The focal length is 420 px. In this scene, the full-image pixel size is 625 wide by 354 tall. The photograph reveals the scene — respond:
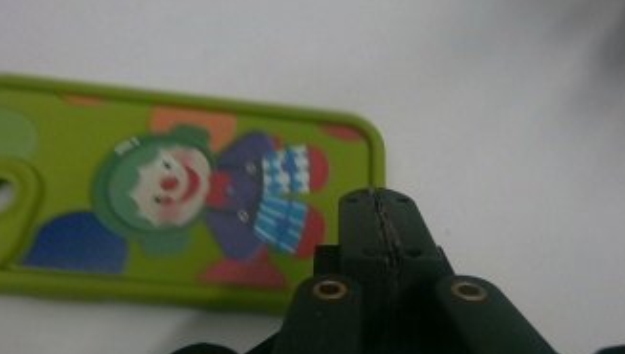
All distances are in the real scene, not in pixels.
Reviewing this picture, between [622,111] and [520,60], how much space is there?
53 millimetres

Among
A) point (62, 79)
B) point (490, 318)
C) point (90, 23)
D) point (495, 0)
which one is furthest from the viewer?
point (495, 0)

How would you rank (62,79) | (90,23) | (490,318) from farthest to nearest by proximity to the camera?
(90,23)
(62,79)
(490,318)

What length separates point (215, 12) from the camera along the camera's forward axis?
199 mm

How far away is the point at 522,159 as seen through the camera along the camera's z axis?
0.562 feet

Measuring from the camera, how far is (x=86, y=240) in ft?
0.428

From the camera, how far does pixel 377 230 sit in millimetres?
90

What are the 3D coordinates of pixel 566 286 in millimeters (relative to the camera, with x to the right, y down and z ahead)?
(94, 40, 146)

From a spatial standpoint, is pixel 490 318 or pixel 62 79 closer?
pixel 490 318

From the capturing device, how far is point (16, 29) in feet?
0.605

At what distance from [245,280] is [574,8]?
22.7 centimetres

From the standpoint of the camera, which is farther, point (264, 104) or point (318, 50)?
point (318, 50)

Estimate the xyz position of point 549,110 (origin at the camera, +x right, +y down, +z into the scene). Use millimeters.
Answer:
(110, -31, 186)

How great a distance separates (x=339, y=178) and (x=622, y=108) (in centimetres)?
14.9

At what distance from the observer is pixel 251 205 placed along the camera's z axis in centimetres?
14.0

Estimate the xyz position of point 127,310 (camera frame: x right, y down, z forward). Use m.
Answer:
(-0.058, 0.042, 0.131)

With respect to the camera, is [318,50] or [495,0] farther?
[495,0]

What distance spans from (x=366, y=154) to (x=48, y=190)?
0.348 feet

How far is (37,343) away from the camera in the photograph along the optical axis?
0.125 metres

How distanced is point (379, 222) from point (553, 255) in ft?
0.322

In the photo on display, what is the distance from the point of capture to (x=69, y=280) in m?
0.123

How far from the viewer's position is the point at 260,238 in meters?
0.134
